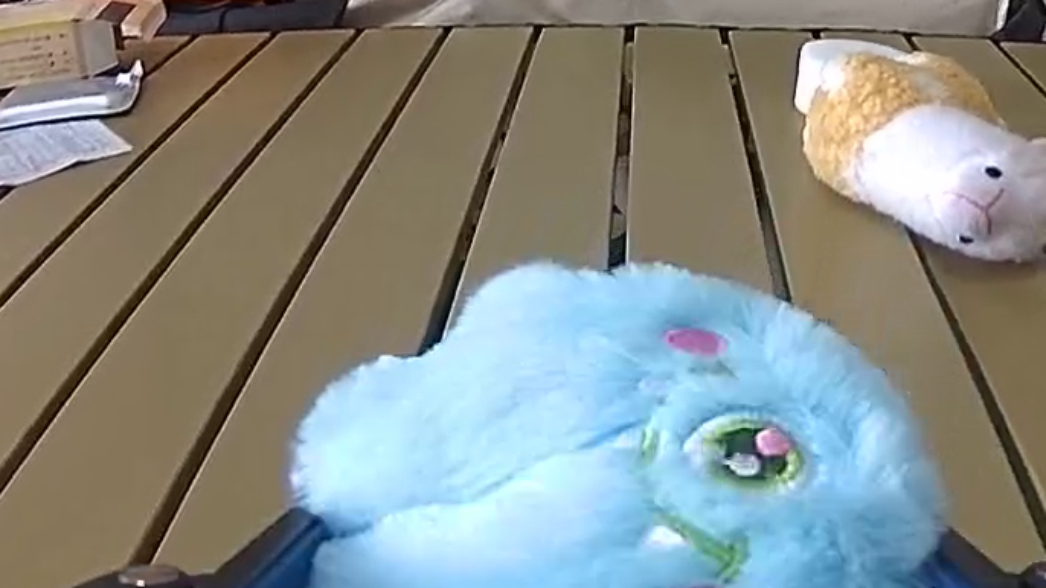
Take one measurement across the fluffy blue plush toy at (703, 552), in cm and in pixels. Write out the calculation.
True size ≈ 7.0 cm
Edge pixels: (319, 540), (933, 560)
Size in pixels = √((933 - 319)² + (560 - 540)²) = 614 px
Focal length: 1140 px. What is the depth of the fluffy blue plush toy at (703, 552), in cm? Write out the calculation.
Distance from the camera = focal length × true size / size in pixels = 1140 × 7.0 / 614 = 13.0 cm
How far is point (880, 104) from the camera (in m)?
0.448
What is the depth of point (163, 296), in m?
0.410
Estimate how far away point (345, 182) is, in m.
0.507
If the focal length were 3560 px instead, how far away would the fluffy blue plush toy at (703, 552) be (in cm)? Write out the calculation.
Distance from the camera = focal length × true size / size in pixels = 3560 × 7.0 / 614 = 40.6 cm
